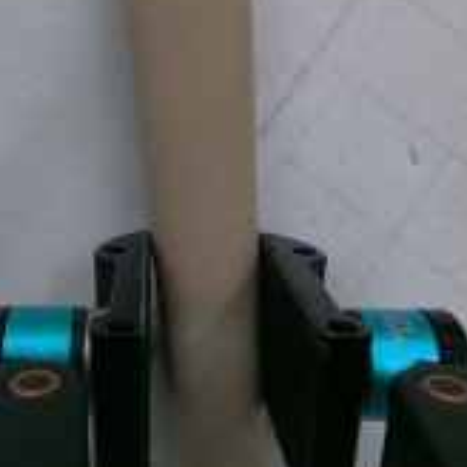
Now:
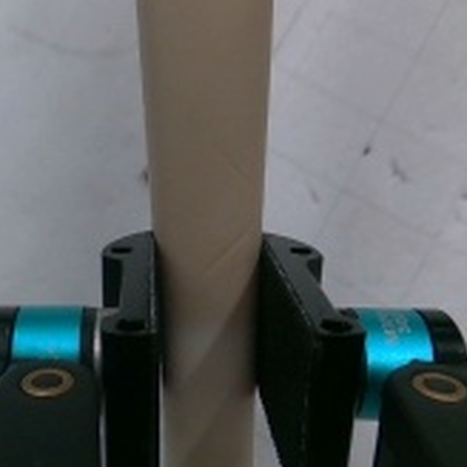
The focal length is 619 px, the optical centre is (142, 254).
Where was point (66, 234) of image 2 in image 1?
[91, 172]
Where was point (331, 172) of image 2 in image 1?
[439, 126]
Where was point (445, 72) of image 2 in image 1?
out of view
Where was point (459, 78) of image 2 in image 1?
out of view
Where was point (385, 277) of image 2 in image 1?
out of view
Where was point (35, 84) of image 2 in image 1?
out of view
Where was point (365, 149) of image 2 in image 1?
out of view
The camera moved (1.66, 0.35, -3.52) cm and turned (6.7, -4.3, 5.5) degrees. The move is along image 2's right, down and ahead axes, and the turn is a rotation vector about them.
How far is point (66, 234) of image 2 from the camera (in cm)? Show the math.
Match in image 1: (91, 172)
Lens distortion: small
With the camera's turn undone = (91, 172) rotated by (-6.7, 4.3, -5.5) degrees = (134, 248)
Parallax in x = 134 - 66 = 68 px
Pixels from centre = 134 - 142 = -8 px
Depth = (focal length × move right - pixels from centre × move ahead) / parallax = (619 × 1.66 - (-8) × (-3.52)) / 68 = (1027.54 - 28.16) / 68 = 999.38 / 68 = 14.7 cm
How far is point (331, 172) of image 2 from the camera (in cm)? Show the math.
Match in image 1: (439, 126)
Lens distortion: small
With the camera's turn undone = (439, 126) rotated by (-6.7, 4.3, -5.5) degrees = (481, 166)
Parallax in x = 481 - 331 = 150 px
Pixels from centre = 481 - 142 = 339 px
Depth = (focal length × move right - pixels from centre × move ahead) / parallax = (619 × 1.66 - 339 × (-3.52)) / 150 = (1027.54 - (-1193.28)) / 150 = 2220.82 / 150 = 14.8 cm
